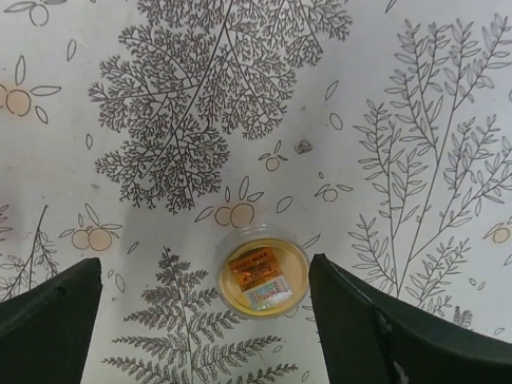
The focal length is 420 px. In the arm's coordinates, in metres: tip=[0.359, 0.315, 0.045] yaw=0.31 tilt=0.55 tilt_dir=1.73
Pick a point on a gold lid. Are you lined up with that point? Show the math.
Gold lid: at (264, 274)
Spot straight below the gripper: (200, 237)
Offset right in the image ~ 0.024 m
Offset up in the image ~ -0.010 m
Image right, in the arm's axes = (cos(yaw), sin(yaw)) = (cos(0.31), sin(0.31)) = (0.952, 0.305)
Image up, in the arm's axes = (-sin(yaw), cos(yaw)) = (-0.305, 0.952)
Move = offset right * image right + offset up * image up = 0.024 * (0.952, 0.305) + (-0.010) * (-0.305, 0.952) = (0.026, -0.002) m
New position = tip + move = (0.359, 0.315) + (0.026, -0.002) = (0.385, 0.313) m
Distance to move = sqrt(0.026**2 + (-0.002)**2) = 0.026 m
Lined up (within 0.02 m)? 0.026 >= 0.02, so no
